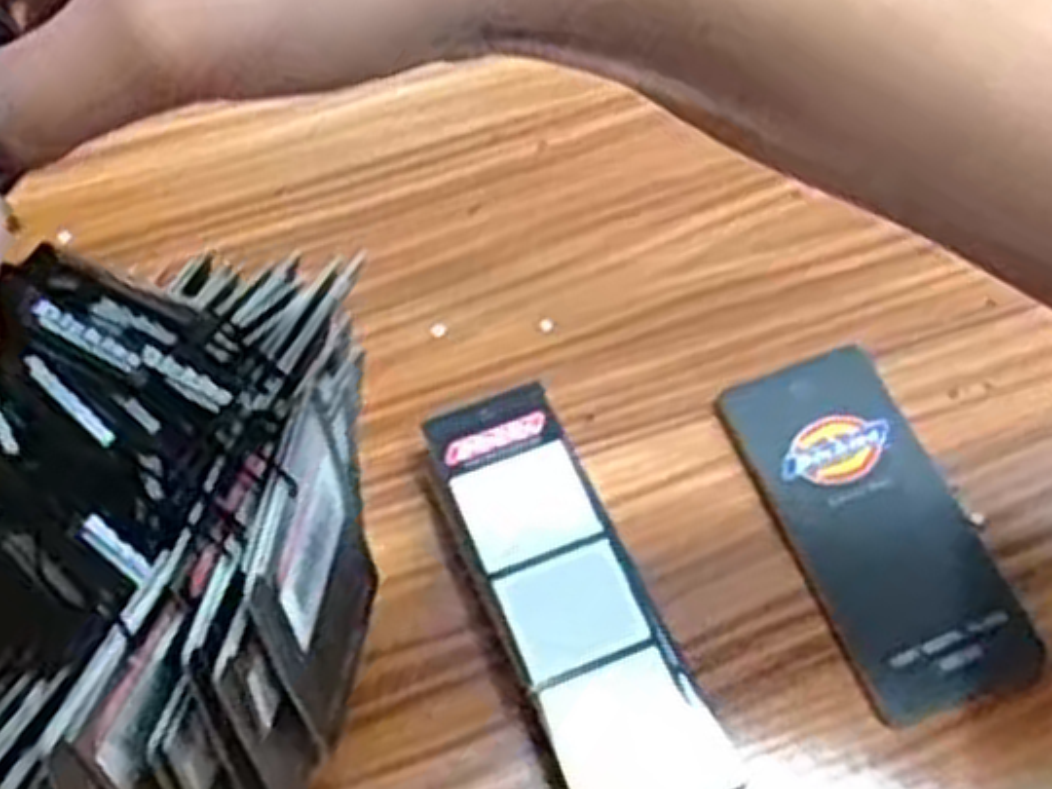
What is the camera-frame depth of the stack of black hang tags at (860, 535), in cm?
44.3
